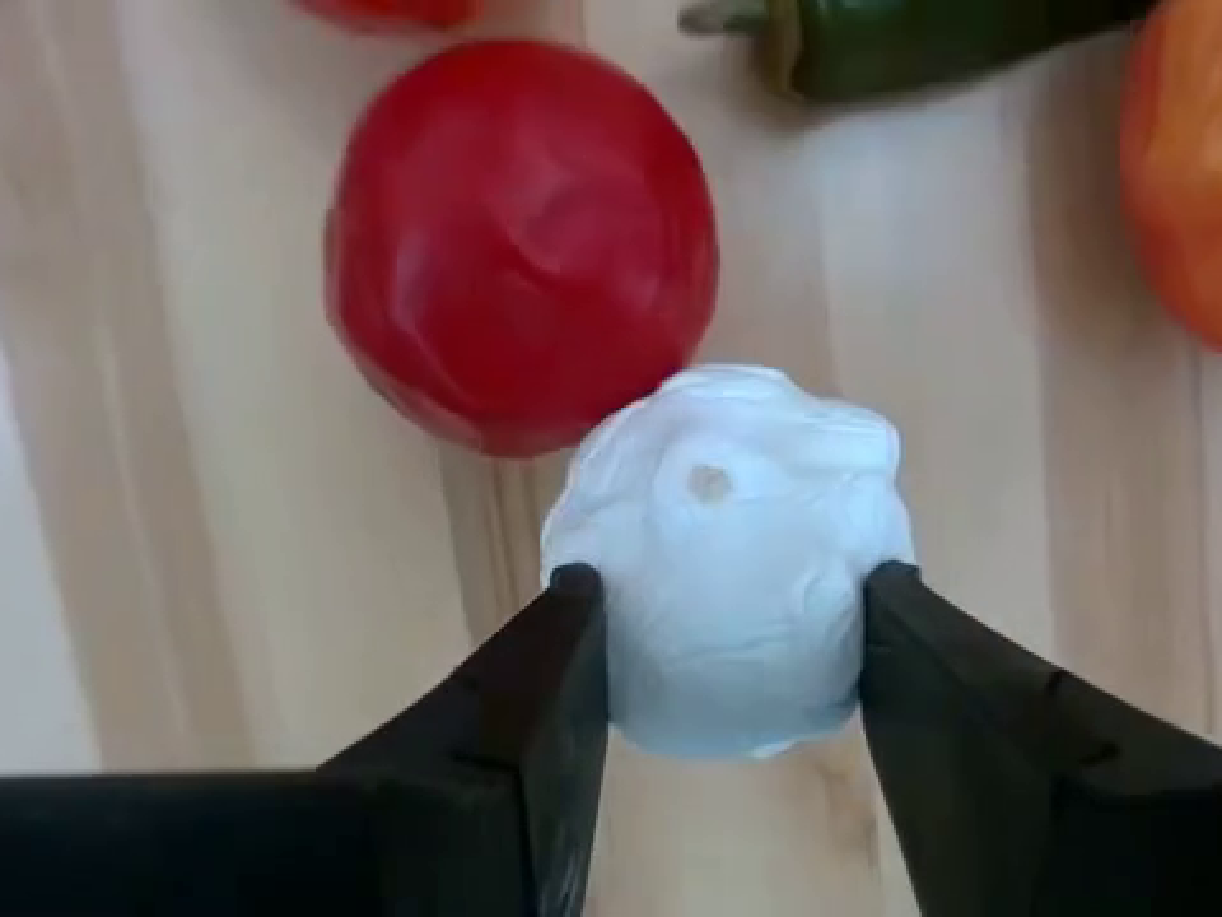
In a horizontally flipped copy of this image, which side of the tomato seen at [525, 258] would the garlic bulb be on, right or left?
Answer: left
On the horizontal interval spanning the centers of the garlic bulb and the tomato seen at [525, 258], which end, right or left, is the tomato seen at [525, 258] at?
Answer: left
